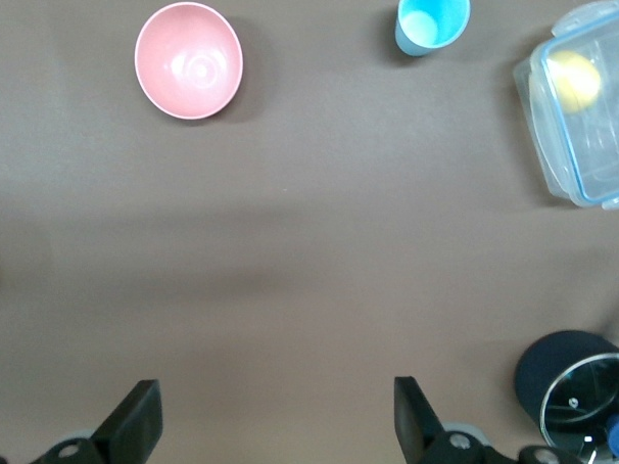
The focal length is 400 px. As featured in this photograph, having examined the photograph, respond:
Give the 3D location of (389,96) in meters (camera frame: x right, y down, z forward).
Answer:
(0.109, -0.183, 0.539)

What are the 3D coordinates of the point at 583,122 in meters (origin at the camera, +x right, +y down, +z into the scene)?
(0.347, -0.139, 0.501)

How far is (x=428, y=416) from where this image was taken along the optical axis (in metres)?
0.117

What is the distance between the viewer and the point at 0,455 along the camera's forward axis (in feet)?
2.166

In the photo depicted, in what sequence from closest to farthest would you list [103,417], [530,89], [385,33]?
1. [530,89]
2. [385,33]
3. [103,417]

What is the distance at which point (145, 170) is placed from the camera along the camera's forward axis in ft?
1.869

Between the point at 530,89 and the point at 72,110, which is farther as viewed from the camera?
the point at 72,110

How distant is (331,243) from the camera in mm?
577

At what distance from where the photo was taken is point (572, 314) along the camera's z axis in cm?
58.1

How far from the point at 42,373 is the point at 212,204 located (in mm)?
408

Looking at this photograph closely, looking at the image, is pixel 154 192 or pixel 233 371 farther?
pixel 233 371

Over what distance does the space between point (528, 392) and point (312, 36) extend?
1.906 feet

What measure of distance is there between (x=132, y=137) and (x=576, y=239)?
0.650m

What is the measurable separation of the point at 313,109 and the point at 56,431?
2.209 ft

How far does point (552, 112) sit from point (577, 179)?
0.085 metres

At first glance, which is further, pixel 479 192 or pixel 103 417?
pixel 103 417

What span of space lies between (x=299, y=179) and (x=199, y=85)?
0.608 ft

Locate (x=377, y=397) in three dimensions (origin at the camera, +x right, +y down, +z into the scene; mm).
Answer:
(107, 260, 618)

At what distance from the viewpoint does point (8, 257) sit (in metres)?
0.601

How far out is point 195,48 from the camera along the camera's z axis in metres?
0.525

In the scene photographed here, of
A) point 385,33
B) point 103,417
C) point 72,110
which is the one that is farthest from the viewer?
point 103,417

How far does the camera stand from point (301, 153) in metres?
0.556

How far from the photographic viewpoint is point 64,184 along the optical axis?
57.8 cm
